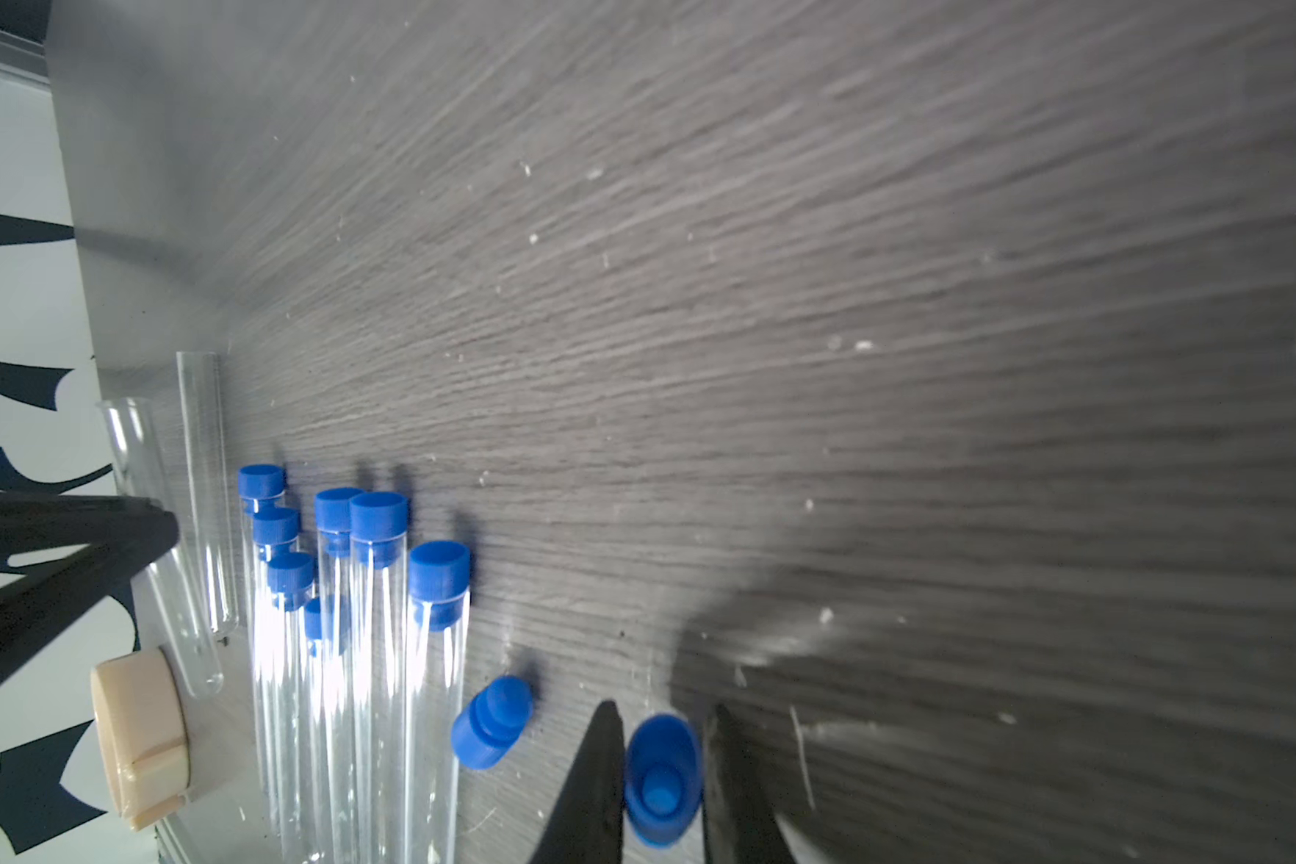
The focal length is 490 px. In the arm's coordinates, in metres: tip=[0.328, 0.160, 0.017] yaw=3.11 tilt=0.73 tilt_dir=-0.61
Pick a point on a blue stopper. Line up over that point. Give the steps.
Blue stopper: at (492, 721)
Going straight down, the gripper lands at: (683, 726)
Error right in the picture ≈ -0.055 m
Error up in the picture ≈ -0.017 m
Picture right, in the arm's axes = (cos(yaw), sin(yaw)) = (cos(3.11), sin(3.11)) = (-1.000, 0.032)
Picture up, in the arm's axes = (-sin(yaw), cos(yaw)) = (-0.032, -1.000)
Move = error right × picture right + error up × picture up = -0.055 × (-1.000, 0.032) + (-0.017) × (-0.032, -1.000) = (0.056, 0.015) m
New position = tip + move = (0.328, 0.160) + (0.056, 0.015) = (0.384, 0.175) m
Length of the move = √(0.056² + 0.015²) = 0.058 m
Already lined up (within 0.02 m)? 0.058 ≥ 0.02, so no
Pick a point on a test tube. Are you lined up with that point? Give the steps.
Test tube: at (438, 571)
Going straight down, the gripper lands at: (683, 726)
Error right in the picture ≈ -0.074 m
Error up in the picture ≈ 0.016 m
Picture right, in the arm's axes = (cos(yaw), sin(yaw)) = (cos(3.11), sin(3.11)) = (-1.000, 0.032)
Picture up, in the arm's axes = (-sin(yaw), cos(yaw)) = (-0.032, -1.000)
Move = error right × picture right + error up × picture up = -0.074 × (-1.000, 0.032) + 0.016 × (-0.032, -1.000) = (0.073, -0.018) m
New position = tip + move = (0.328, 0.160) + (0.073, -0.018) = (0.401, 0.142) m
Length of the move = √(0.073² + (-0.018)²) = 0.075 m
Lined up (within 0.02 m)? 0.075 ≥ 0.02, so no
